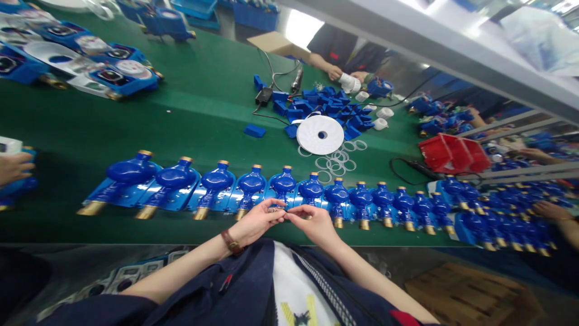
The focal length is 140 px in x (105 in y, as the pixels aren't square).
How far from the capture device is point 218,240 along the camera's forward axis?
0.23 metres

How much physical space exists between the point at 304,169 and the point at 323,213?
0.32 meters

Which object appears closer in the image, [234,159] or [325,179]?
[234,159]

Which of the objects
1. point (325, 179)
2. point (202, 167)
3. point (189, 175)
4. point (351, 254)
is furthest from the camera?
point (325, 179)

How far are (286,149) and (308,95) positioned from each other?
0.38m

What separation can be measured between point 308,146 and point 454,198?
713mm

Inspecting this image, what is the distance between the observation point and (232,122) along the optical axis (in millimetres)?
550

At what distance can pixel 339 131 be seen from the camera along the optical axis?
1.934ft

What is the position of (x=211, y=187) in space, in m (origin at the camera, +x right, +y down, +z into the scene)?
(-0.205, 0.076, 0.363)

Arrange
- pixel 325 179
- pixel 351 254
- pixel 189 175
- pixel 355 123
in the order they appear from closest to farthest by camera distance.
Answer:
pixel 351 254
pixel 189 175
pixel 325 179
pixel 355 123

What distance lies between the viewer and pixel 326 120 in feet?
1.89

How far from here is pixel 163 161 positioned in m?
0.43

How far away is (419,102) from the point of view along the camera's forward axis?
2.990 ft

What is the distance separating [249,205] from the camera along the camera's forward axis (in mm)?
365

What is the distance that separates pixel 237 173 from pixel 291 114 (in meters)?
0.41

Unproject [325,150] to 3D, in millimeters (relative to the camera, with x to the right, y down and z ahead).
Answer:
(134, -77, 587)

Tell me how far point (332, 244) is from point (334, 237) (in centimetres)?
1.4

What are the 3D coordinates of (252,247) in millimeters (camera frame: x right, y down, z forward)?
(-73, 204, 265)

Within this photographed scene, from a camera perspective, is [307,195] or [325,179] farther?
[325,179]

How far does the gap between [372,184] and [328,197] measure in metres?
0.33

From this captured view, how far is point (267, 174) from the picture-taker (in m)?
0.51

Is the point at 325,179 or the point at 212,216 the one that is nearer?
the point at 212,216

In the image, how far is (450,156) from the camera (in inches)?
27.53
